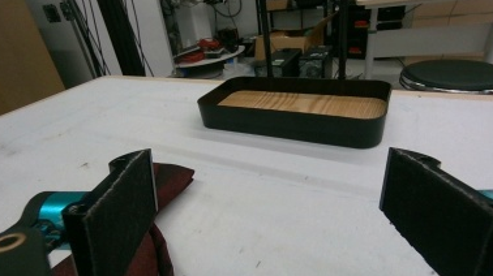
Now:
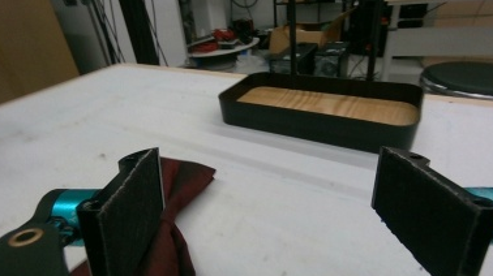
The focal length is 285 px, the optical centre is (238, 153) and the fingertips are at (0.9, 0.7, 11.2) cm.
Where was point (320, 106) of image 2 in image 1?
[296, 105]
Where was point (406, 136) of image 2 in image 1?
[376, 128]
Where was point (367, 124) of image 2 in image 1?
[339, 120]
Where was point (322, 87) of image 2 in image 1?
[298, 88]
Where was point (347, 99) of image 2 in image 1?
[322, 98]
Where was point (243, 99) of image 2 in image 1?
[223, 103]
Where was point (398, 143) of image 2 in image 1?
[369, 136]
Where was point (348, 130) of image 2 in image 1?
[322, 127]
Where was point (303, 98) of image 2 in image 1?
[280, 99]
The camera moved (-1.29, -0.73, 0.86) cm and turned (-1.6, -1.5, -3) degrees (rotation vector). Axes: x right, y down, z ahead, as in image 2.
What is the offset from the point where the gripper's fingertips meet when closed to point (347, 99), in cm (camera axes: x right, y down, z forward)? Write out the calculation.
Same point in image 1: (322, 98)
Lens distortion: small, but there's too little parallax to triangulate reliably
Estimated depth ~ 32.0 cm
Right of the camera = (x - centre x) * depth / focal length = (347 - 238) * 32.0 / 285 = 12.2 cm
Down from the camera = (y - centre y) * depth / focal length = (99 - 153) * 32.0 / 285 = -6.1 cm
Offset = (right, down, depth) - fingertips = (12.2, -6.1, 32.0) - (0.9, 0.7, 11.2) = (11.3, -6.8, 20.8) cm
Between the fingers? no
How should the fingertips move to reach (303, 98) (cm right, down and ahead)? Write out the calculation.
Same point in image 1: (280, 99)
Lens distortion: small
With the camera's turn undone = (280, 99) rotated by (1.6, 1.5, 3) degrees = (291, 93)
Parallax in x = 291 - 303 = -12 px
Pixels from centre = 291 - 238 = 53 px
Depth = (focal length * move right - pixels from centre * move ahead) / parallax = (285 * (-1.29) - 53 * 0.86) / (-12) = (-367.65 - 45.58) / (-12) = -413.23 / (-12) = 34.4 cm
Right of the camera = (x - centre x) * depth / focal length = (303 - 238) * 34.4 / 285 = 7.8 cm
Down from the camera = (y - centre y) * depth / focal length = (98 - 153) * 34.4 / 285 = -6.6 cm
Offset = (right, down, depth) - fingertips = (7.8, -6.6, 34.4) - (0.9, 0.7, 11.2) = (6.9, -7.3, 23.2) cm
Between the fingers? no
